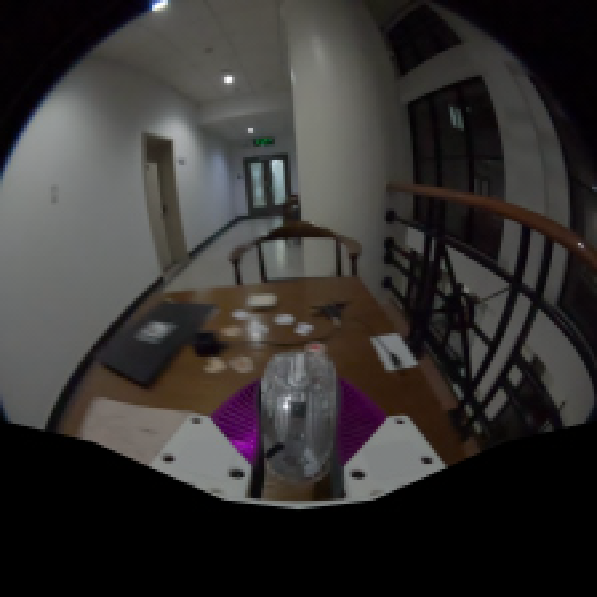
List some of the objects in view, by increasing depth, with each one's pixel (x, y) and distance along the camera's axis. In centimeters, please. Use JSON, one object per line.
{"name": "black small box", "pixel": [203, 345], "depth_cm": 43.1}
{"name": "black laptop", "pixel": [142, 350], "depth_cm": 43.4}
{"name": "white paper sheet", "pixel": [393, 342], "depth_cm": 44.1}
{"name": "white small box", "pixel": [259, 299], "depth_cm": 60.8}
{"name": "wooden chair", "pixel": [289, 230], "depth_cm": 135.8}

